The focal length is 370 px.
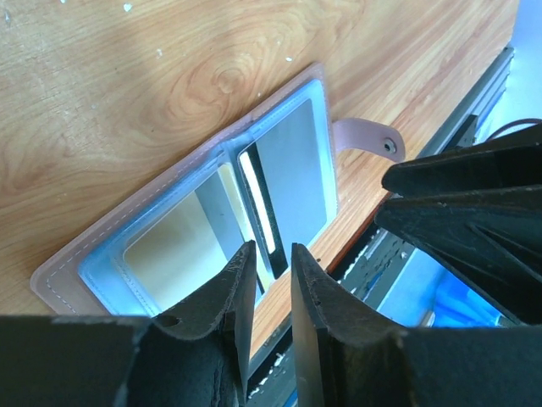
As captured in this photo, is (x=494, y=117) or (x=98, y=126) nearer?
(x=98, y=126)

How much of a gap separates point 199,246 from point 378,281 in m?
0.277

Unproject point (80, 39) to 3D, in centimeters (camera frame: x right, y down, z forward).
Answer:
(-5.3, -4.5, 10.2)

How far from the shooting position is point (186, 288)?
151 millimetres

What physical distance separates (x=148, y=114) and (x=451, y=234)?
12.5cm

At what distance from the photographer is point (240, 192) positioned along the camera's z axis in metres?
0.160

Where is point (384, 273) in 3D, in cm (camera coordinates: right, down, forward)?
(12.1, 7.5, 39.0)

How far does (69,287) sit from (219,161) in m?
0.069

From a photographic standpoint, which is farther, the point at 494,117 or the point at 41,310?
the point at 494,117

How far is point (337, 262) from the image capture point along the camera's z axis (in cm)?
30.8

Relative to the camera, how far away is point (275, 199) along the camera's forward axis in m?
0.183

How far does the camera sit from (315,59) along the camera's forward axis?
0.188m

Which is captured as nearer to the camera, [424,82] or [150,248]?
[150,248]

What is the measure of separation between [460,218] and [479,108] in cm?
47.4

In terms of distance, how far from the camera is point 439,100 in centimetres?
36.8

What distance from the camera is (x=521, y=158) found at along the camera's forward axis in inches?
5.83

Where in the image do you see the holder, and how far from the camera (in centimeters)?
(190, 212), 14.2 centimeters

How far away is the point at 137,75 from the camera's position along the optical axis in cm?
11.8
